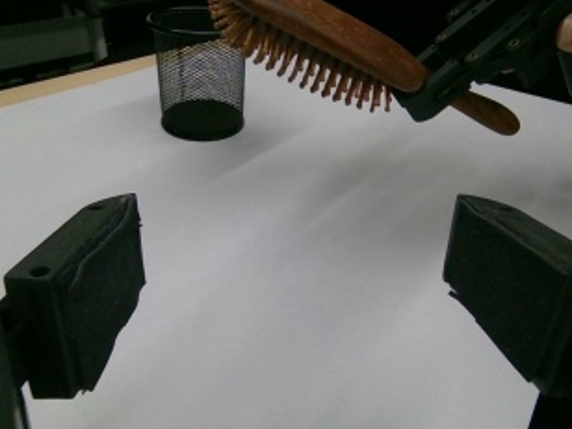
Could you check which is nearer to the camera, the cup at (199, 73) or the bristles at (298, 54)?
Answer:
the bristles
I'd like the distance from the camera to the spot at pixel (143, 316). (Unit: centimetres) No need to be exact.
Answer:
22 centimetres
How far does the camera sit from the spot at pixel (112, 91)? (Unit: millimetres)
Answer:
454 millimetres
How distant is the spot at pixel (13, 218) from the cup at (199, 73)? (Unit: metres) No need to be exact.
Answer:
0.18 metres
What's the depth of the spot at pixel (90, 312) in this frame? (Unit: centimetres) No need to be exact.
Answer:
7 centimetres
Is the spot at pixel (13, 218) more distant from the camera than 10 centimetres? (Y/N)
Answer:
Y
